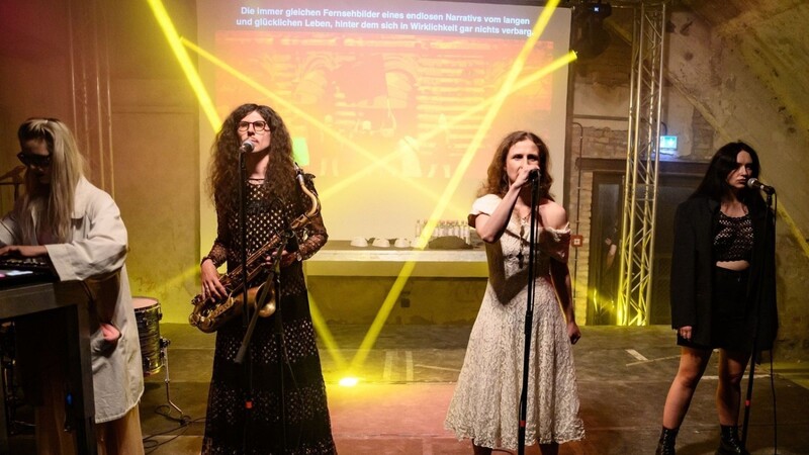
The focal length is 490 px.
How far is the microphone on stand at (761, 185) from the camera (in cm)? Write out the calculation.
Edges: (747, 181), (775, 191)
Real size ≈ 14.7 cm
Apparent size = √((775 − 747)² + (191 − 181)²) = 30 px
Distance = focal length × real size / apparent size = 490 × 14.7 / 30 = 240.1 cm
